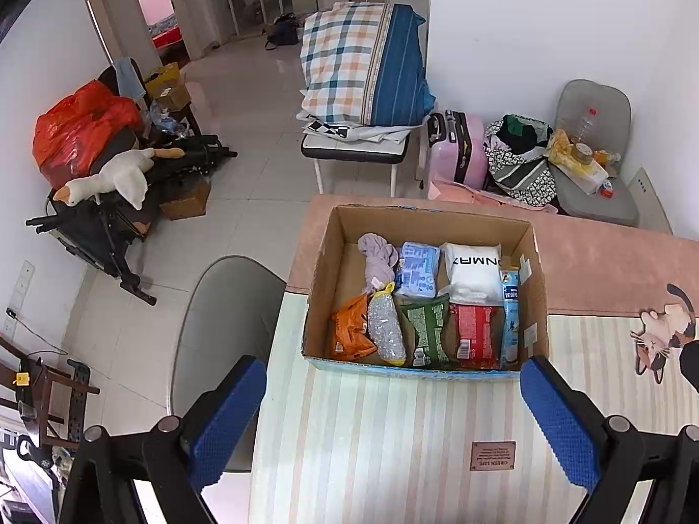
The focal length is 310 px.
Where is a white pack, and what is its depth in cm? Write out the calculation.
Pixel: (472, 268)
Endpoints: (470, 304), (472, 246)
Apparent size = √((472 - 470)² + (304 - 246)²) = 58 px
Real size ≈ 9.7 cm
Depth = focal length · real size / apparent size = 310 · 9.7 / 58 = 51.8 cm
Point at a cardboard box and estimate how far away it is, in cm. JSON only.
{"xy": [186, 201], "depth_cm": 147.6}
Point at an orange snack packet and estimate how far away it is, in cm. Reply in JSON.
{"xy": [351, 343], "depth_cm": 45.4}
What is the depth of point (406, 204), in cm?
64.4
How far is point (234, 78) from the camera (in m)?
2.449
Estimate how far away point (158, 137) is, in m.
1.357
